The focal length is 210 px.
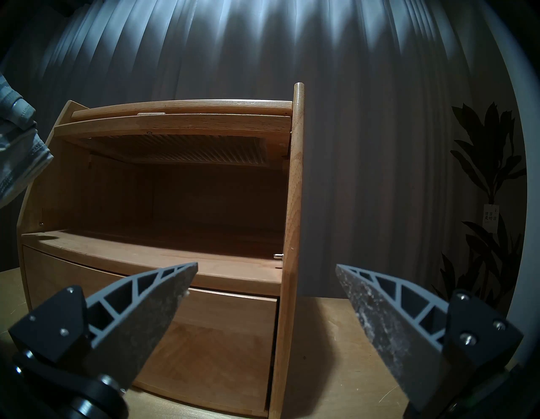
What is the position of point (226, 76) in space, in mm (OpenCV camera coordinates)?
(-234, -757, 1120)

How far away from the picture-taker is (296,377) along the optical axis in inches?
10.23

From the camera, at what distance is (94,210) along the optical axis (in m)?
0.364

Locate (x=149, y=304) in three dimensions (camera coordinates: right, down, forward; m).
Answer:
(-0.043, 0.036, 0.070)

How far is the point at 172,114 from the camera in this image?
0.236m

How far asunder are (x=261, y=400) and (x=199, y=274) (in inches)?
5.84

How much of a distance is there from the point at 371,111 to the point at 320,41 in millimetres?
514

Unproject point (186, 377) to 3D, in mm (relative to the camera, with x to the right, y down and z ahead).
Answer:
(-86, 180, 189)

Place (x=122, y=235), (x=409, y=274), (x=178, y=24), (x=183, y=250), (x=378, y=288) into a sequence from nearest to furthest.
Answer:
(x=378, y=288)
(x=183, y=250)
(x=122, y=235)
(x=409, y=274)
(x=178, y=24)

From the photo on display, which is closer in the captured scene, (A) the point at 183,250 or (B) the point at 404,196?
(A) the point at 183,250

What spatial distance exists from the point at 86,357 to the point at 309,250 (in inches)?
41.68

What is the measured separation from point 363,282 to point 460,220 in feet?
4.516

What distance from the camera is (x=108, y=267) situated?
0.631ft

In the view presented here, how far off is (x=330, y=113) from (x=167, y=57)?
40.50 inches

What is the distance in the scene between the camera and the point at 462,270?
976 millimetres

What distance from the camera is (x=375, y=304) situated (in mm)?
72

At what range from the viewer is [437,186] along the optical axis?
98.9 centimetres

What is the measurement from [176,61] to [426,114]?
4.875ft

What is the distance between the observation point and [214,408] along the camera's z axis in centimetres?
18.9

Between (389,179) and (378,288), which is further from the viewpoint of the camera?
(389,179)

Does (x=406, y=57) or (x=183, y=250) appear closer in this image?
(x=183, y=250)

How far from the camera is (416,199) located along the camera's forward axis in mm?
999

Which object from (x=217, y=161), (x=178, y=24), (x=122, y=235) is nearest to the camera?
(x=122, y=235)
